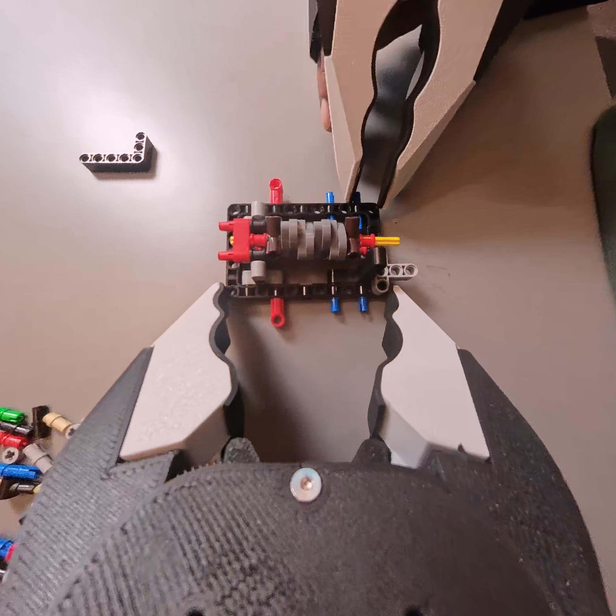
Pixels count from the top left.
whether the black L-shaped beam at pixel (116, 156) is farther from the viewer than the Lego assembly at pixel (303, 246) yes
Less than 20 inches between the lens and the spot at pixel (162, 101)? yes
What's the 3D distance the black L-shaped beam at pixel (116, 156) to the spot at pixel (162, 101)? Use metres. 0.056 metres
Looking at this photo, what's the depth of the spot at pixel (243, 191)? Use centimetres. 16.6 centimetres
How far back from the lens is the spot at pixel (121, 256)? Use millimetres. 155 millimetres
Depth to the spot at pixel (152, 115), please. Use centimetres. 17.7 centimetres
